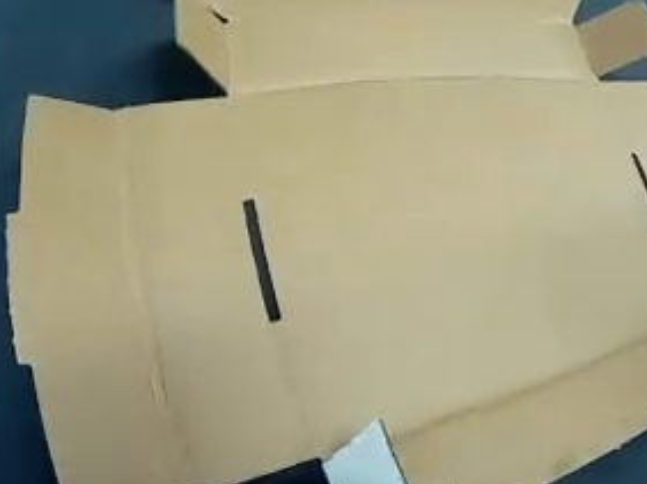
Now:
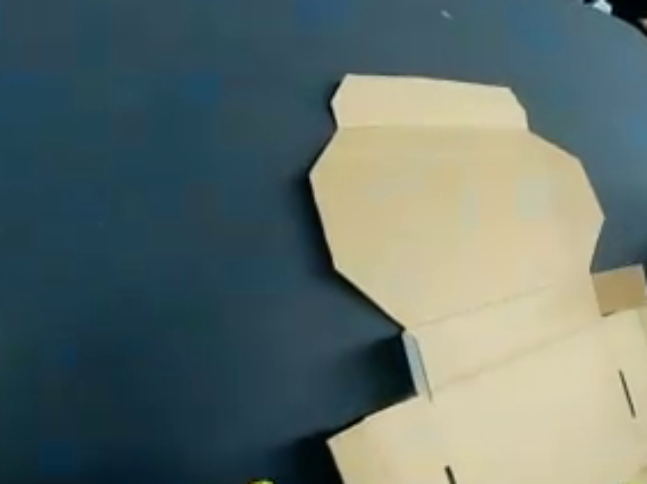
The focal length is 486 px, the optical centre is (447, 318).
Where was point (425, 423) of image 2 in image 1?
[225, 132]
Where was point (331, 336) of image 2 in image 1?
[134, 37]
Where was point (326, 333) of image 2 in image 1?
[128, 35]
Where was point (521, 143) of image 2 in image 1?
out of view
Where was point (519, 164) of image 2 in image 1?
out of view
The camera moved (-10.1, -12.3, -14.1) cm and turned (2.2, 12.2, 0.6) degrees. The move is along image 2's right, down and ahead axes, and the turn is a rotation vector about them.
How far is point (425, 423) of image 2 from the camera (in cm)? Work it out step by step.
Same point in image 1: (225, 132)
Lens distortion: too large to triangulate
Depth by eye ~ 27.9 cm
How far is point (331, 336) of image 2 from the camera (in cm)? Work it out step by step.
Same point in image 1: (134, 37)
Lens distortion: too large to triangulate
Depth by eye ~ 26.1 cm
